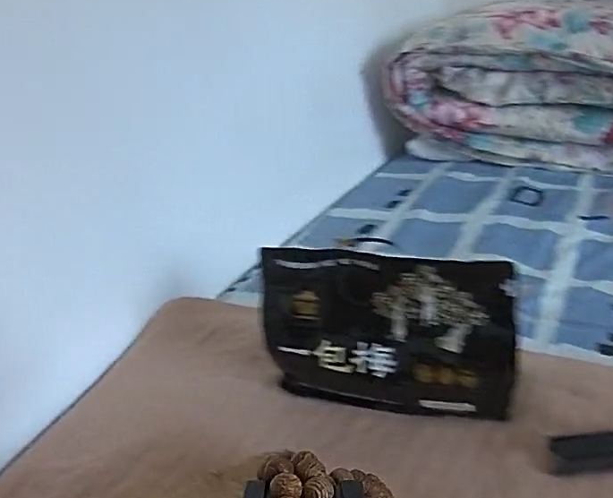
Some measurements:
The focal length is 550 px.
The camera depth at the spot at <496, 391> is 44 centimeters.
The range from the camera to the spot at <236, 190> is 84 centimeters.
Looking through the camera, the spot at <4, 465> is about 53 centimeters away.
Of the spot at <566, 21> and the spot at <423, 441>, nearest the camera position is the spot at <423, 441>.
The camera sees the spot at <523, 235> at a depth of 78 centimeters.
The range from the camera to the spot at <73, 357> is 62 centimeters.
